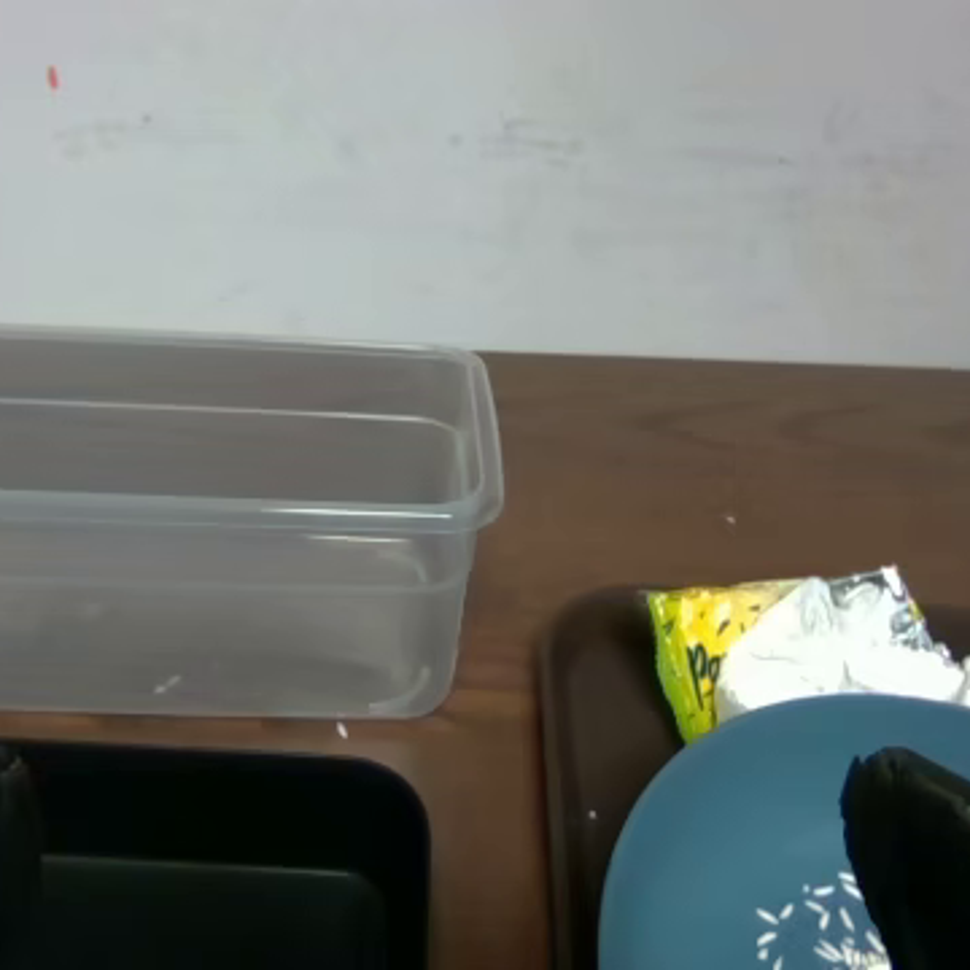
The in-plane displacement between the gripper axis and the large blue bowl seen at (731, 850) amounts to nine centimetres to the right and fourteen centimetres down.
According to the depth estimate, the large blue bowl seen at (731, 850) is twenty-six centimetres from the camera.
